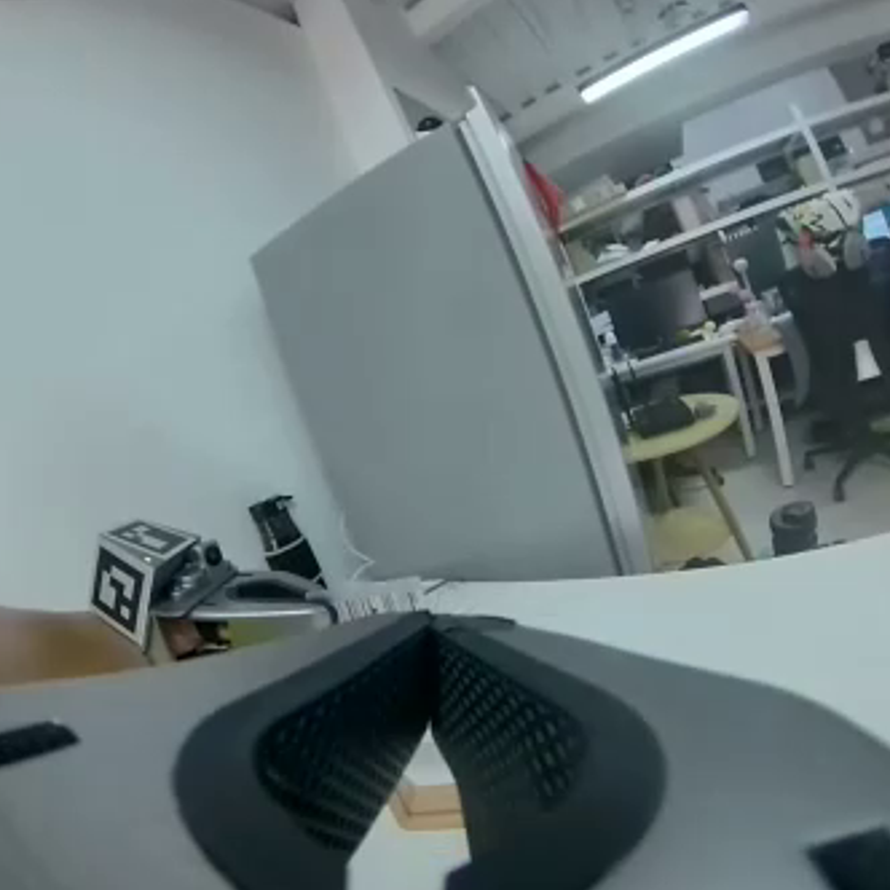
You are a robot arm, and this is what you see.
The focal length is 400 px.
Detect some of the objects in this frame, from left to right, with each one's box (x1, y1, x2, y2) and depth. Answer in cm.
black and white marker cube: [91, 520, 198, 649]; 24.4 cm
grey partition panel: [252, 129, 622, 579]; 68.3 cm
white metal shelf: [560, 126, 802, 239]; 213.0 cm
black computer monitor: [600, 268, 708, 354]; 252.1 cm
black computer monitor: [724, 217, 788, 295]; 184.7 cm

